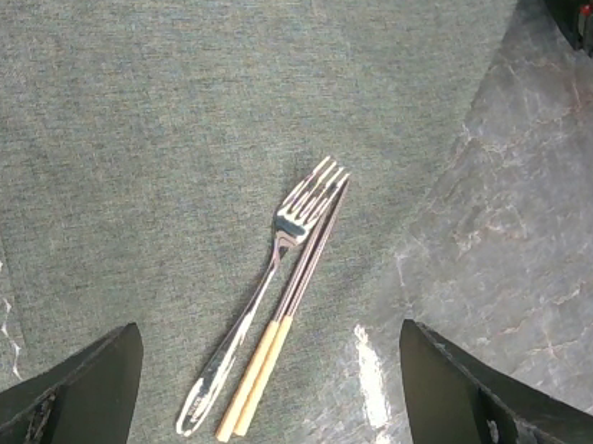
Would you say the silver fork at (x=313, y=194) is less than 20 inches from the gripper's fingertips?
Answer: Yes.
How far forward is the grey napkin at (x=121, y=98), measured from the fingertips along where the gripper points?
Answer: 7.8 inches.
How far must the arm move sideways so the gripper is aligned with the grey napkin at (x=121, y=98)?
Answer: Left: 3.4 inches.
